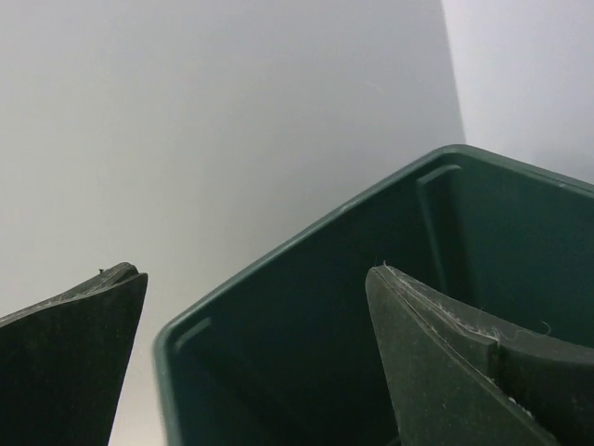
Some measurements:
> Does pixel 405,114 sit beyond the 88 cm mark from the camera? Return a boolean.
false
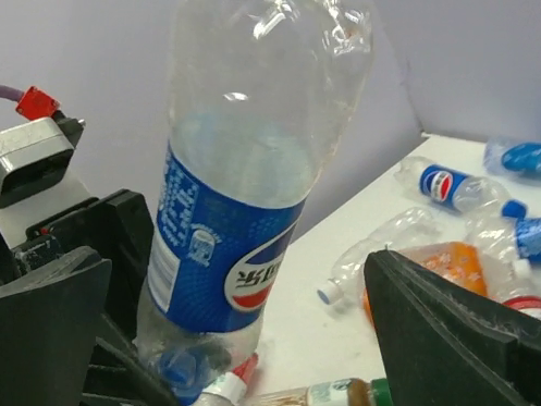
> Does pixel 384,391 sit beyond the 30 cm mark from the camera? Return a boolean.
true
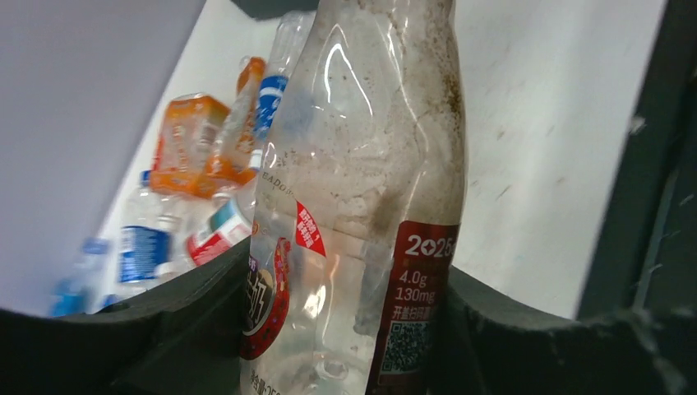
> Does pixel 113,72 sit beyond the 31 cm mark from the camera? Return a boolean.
true
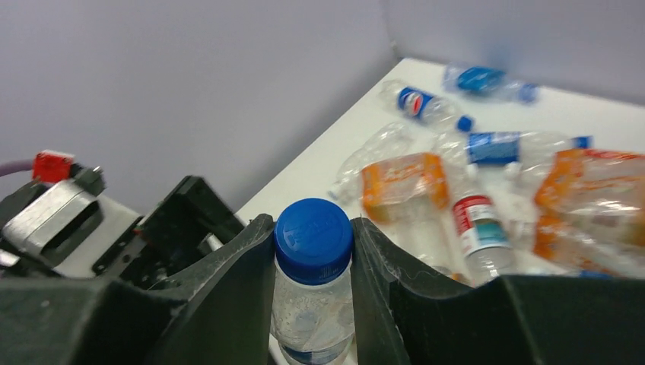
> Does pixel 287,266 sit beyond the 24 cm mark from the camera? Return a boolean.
false
